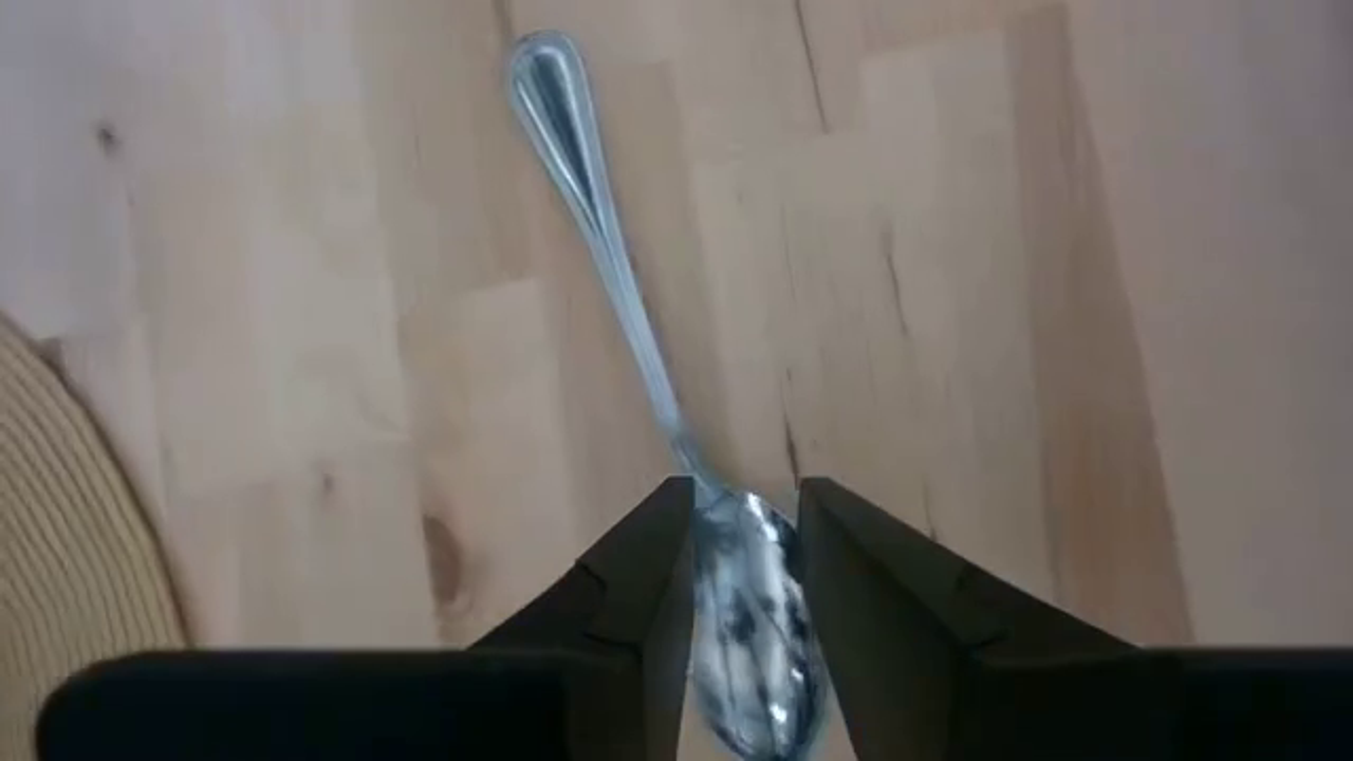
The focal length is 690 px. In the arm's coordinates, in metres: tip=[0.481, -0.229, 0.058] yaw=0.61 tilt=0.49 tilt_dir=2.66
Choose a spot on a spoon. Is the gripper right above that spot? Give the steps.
Spoon: pixel (755, 614)
Spot straight below the gripper: (781, 484)
Gap right in the picture ~ -0.005 m
Gap up in the picture ~ -0.026 m
Picture right, in the arm's axes = (cos(yaw), sin(yaw)) = (cos(0.61), sin(0.61)) = (0.820, 0.573)
Picture up, in the arm's axes = (-sin(yaw), cos(yaw)) = (-0.573, 0.820)
Move = gap right * picture right + gap up * picture up = -0.005 * (0.820, 0.573) + (-0.026) * (-0.573, 0.820) = (0.011, -0.024) m
Target = tip + move = (0.481, -0.229) + (0.011, -0.024) = (0.492, -0.253) m
Distance to move = sqrt(0.011**2 + (-0.024)**2) = 0.026 m
Lined up (within 0.02 m)? 0.026 >= 0.02, so no
